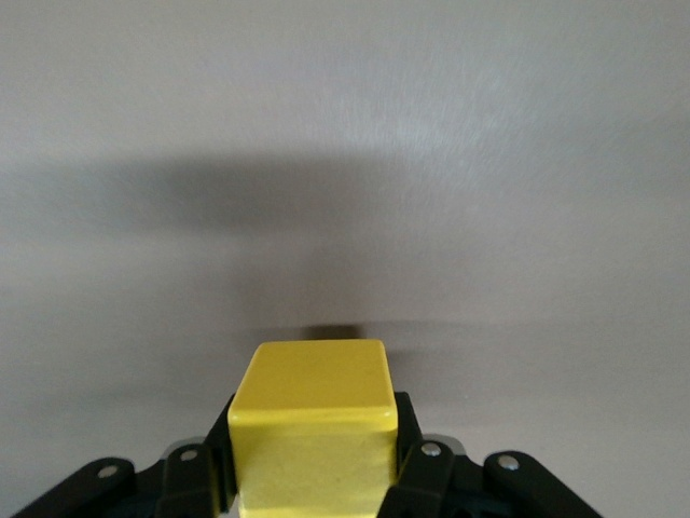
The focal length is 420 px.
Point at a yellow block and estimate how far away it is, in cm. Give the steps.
Position in the image: (313, 414)
Endpoints: (230, 428), (396, 428)
Size in pixels = 396 - 230 = 166 px
True size: about 4.7 cm
Distance = focal length * true size / size in pixels = 420 * 4.7 / 166 = 11.9 cm
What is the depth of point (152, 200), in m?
0.170
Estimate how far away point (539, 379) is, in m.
0.190
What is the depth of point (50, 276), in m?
0.176
